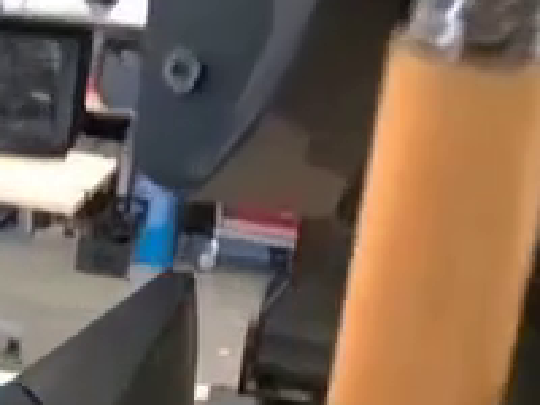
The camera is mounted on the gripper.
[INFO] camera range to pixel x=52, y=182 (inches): 89.0
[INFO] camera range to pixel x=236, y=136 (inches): 4.3
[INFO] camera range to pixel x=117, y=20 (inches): 5.6
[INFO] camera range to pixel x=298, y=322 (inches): 23.2
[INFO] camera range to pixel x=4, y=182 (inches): 84.9
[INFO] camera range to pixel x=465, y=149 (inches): 2.6
